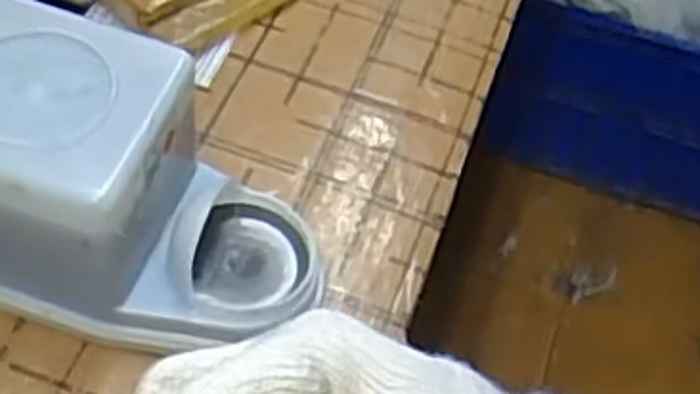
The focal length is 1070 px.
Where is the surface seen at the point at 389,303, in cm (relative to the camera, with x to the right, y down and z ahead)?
(1.9, 5.2, 52.5)

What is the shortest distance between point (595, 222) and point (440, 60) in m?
1.063

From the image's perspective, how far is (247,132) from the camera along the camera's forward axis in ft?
1.894

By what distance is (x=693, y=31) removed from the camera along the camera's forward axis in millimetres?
1436

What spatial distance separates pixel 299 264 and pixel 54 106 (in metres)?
0.135

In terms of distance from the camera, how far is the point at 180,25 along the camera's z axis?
0.604m

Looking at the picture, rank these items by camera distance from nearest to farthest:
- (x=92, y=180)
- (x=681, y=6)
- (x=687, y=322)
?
(x=92, y=180)
(x=681, y=6)
(x=687, y=322)

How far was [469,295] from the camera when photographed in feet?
5.104

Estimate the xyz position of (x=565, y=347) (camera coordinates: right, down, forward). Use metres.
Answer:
(0.311, 0.218, 1.554)

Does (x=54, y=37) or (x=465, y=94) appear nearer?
(x=54, y=37)

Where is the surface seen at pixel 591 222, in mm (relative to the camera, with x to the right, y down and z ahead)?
(367, 40, 1640)

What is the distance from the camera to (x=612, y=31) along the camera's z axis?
1.436 meters

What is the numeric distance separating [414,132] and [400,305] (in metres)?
0.115

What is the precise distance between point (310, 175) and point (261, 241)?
0.233 feet

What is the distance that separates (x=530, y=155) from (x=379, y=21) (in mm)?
996

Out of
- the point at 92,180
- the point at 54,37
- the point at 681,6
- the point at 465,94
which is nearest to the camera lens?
the point at 92,180

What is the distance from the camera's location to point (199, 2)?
61.3 cm

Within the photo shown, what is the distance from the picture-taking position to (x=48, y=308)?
1.564ft

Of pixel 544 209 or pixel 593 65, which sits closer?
pixel 593 65

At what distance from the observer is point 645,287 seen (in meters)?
1.596

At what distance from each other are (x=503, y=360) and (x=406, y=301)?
1032 mm

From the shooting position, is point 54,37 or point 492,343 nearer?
point 54,37

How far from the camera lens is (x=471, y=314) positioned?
154.4 cm
